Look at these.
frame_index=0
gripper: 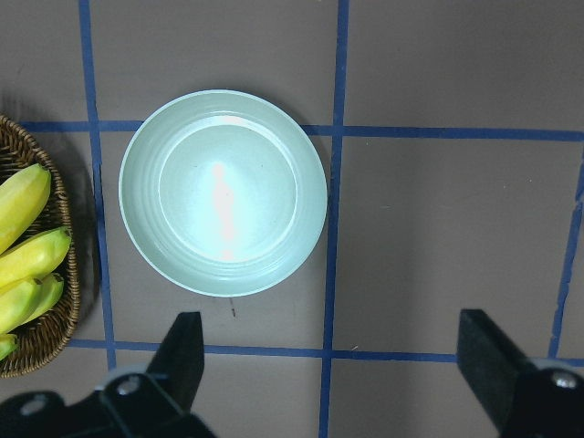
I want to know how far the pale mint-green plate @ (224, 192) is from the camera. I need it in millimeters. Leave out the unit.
421

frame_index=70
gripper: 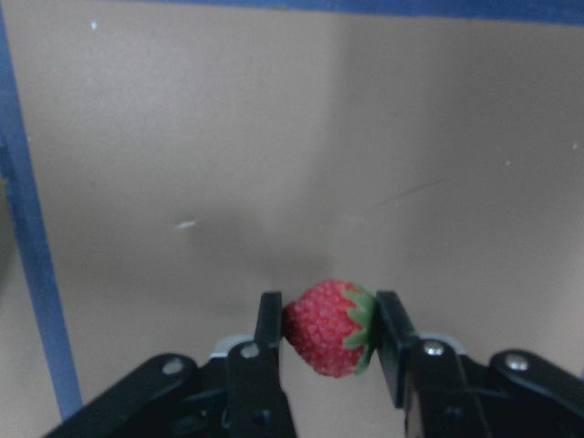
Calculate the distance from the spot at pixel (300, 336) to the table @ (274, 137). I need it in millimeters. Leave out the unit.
66

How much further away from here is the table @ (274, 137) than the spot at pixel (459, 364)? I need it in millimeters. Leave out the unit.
33

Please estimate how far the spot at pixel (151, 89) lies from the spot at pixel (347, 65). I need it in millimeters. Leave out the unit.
60

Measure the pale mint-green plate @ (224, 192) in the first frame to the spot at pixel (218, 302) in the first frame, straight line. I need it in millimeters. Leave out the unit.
120

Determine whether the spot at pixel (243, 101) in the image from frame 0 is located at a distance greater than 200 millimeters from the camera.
yes

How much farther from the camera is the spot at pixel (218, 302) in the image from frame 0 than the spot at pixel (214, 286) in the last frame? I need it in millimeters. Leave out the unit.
294

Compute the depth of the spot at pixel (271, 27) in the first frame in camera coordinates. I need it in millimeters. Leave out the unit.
393

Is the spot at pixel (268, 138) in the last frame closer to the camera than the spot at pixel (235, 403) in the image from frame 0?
yes

